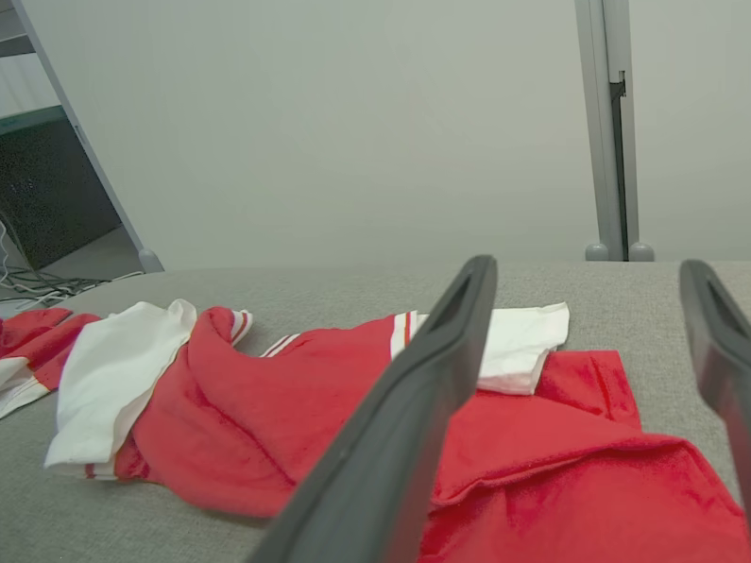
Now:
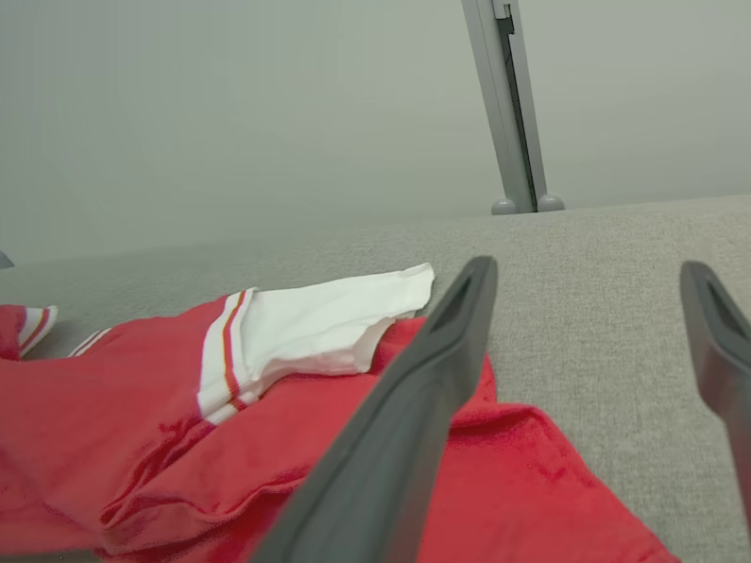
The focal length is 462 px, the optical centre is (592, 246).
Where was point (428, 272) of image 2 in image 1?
[563, 311]
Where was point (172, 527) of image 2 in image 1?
hidden
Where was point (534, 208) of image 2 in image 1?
[626, 254]
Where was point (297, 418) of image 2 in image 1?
[491, 427]
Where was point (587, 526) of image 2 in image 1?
[740, 549]
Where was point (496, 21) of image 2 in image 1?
[609, 84]
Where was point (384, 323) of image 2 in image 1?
[544, 354]
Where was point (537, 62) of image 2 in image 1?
[644, 123]
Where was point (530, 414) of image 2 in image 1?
[683, 446]
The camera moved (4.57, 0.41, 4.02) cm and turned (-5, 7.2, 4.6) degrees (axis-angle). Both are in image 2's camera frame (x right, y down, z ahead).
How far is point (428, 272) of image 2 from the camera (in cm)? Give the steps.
Match in image 1: (563, 311)
Lens distortion: small
Corrected for the turn = (563, 311) rotated by (5, -7.2, -4.6) degrees = (508, 275)
Parallax in x = 508 − 428 = 80 px
Pixels from centre = 508 − 592 = -84 px
Depth = (focal length × move right − pixels from centre × move ahead) ÷ parallax = (462 × 4.57 − (-84) × 4.02) ÷ 80 = (2111.34 − (-337.68)) ÷ 80 = 2449.02 ÷ 80 = 30.6 cm
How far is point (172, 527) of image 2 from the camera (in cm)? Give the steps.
Match in image 1: hidden, so can't triangulate
Depth by eye ≈ 14.3 cm
